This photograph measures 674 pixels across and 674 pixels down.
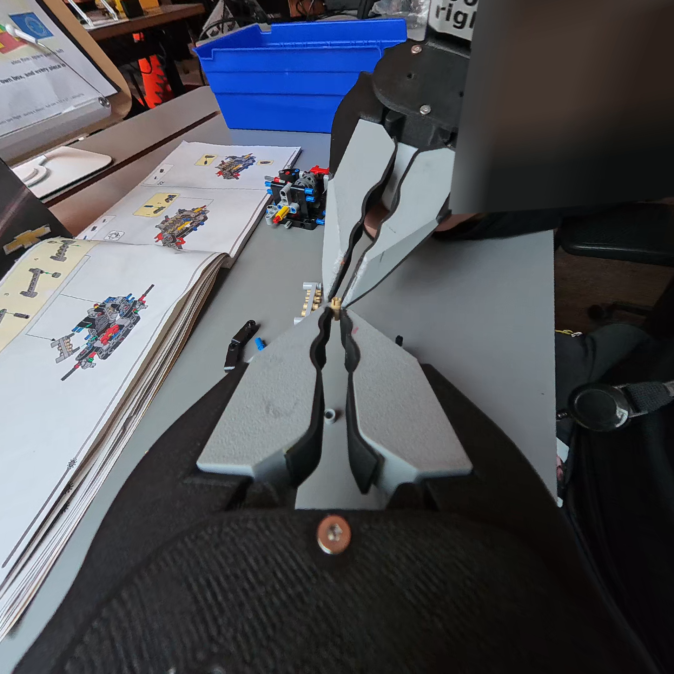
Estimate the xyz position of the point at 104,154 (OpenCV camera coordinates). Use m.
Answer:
(-0.380, -0.299, 0.463)

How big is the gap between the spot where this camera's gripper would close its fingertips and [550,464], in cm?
14.8

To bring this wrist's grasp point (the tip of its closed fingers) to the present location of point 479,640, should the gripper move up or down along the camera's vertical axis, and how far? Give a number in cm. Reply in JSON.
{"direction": "down", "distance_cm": 5.7}

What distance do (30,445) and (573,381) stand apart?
1.451 feet

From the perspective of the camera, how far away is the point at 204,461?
0.066 m

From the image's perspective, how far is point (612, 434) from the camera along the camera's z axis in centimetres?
22.2

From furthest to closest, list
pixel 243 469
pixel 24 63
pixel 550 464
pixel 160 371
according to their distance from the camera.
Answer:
pixel 24 63
pixel 160 371
pixel 550 464
pixel 243 469

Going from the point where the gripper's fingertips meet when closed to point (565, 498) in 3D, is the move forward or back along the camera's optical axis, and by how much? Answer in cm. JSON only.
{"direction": "forward", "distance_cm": 9.6}

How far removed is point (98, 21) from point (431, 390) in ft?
7.449

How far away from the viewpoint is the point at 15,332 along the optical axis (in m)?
0.231

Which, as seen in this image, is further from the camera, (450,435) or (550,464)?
(550,464)

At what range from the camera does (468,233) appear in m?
0.274

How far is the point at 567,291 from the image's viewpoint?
3.709 ft

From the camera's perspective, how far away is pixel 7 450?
0.176 m

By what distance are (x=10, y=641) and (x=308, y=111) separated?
1.938 feet

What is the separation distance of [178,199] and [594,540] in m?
0.526

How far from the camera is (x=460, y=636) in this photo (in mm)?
39

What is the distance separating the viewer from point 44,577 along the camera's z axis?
14.0 centimetres

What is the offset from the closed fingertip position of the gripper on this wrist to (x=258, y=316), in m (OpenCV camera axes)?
(-0.065, -0.002, 0.084)

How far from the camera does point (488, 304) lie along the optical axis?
23.0 centimetres

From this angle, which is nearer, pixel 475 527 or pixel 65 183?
pixel 475 527

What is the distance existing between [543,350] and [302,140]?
457mm

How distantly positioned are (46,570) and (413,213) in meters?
0.257

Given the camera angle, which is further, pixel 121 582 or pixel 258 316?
pixel 258 316

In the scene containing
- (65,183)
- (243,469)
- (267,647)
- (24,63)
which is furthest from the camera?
(65,183)

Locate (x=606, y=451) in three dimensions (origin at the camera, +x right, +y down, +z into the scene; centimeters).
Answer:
(21.2, 9.0, 22.3)

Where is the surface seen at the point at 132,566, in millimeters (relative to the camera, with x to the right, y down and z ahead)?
(-36, 40, 49)
